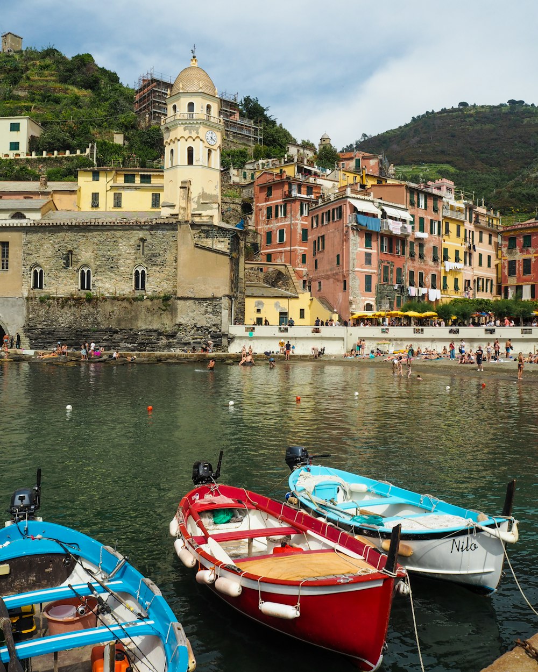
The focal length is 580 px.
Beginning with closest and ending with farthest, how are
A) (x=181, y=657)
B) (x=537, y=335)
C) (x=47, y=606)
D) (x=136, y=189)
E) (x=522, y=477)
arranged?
(x=181, y=657) < (x=47, y=606) < (x=522, y=477) < (x=537, y=335) < (x=136, y=189)

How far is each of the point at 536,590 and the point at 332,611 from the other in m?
4.01

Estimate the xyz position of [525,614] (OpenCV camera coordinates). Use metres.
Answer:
(3.55, 3.86, 8.06)

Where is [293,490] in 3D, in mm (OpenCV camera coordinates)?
(455, 2867, 10844)

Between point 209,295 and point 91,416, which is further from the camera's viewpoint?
point 209,295

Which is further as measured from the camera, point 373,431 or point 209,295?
point 209,295

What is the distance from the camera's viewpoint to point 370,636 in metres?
6.37

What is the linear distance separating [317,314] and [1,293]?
1196 inches

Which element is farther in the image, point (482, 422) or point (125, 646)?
point (482, 422)

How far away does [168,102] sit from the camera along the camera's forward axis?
188 ft

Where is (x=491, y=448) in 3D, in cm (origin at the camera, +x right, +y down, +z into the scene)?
(676, 342, 1770)

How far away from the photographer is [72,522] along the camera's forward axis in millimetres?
11102

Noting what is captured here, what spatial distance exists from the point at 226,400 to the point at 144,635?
20933 mm

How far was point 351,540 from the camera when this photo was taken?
25.7 ft

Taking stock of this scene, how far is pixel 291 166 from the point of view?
74.4m

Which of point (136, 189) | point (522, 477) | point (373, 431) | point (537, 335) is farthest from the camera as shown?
point (136, 189)

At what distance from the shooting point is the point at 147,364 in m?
47.1

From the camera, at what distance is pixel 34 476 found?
1423cm

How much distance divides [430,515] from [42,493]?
8.41 m

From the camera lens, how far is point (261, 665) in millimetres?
6938

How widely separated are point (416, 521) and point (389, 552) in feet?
10.1

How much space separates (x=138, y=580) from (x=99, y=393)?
2333 centimetres

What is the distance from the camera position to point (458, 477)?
14445 millimetres
